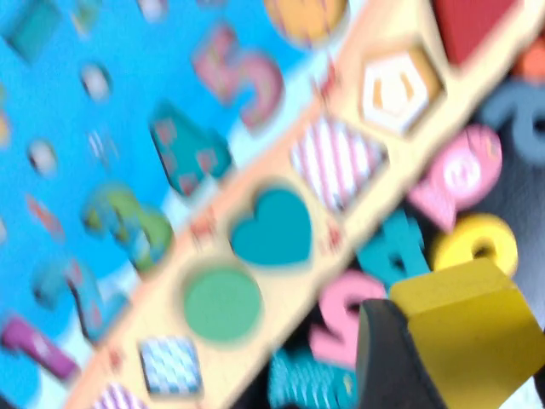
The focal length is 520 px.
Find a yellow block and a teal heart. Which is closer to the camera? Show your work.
Yellow block: pixel (460, 312), depth ≈ 10.3 cm
Teal heart: pixel (275, 227), depth ≈ 21.2 cm
Depths: 10.3 < 21.2
Closer to the camera: yellow block
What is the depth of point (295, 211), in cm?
21.1
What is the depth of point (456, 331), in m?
0.104
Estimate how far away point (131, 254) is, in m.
0.217
